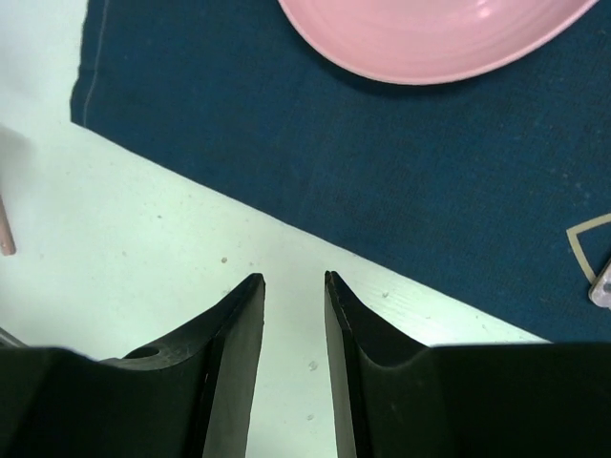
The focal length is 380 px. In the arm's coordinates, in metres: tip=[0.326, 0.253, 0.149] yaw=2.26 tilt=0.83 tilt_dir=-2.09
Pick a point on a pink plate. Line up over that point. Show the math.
Pink plate: at (402, 42)
Spot straight below the gripper: (362, 241)
Error right in the image ≈ 0.027 m
Error up in the image ≈ 0.121 m
Image right, in the arm's axes = (cos(yaw), sin(yaw)) = (cos(2.26), sin(2.26)) = (-0.636, 0.772)
Image up, in the arm's axes = (-sin(yaw), cos(yaw)) = (-0.772, -0.636)
Move = error right * image right + error up * image up = 0.027 * (-0.636, 0.772) + 0.121 * (-0.772, -0.636) = (-0.111, -0.056) m
New position = tip + move = (0.326, 0.253) + (-0.111, -0.056) = (0.215, 0.197) m
Length of the move = sqrt((-0.111)^2 + (-0.056)^2) = 0.124 m
Already lined up (within 0.02 m)? 0.124 >= 0.02, so no
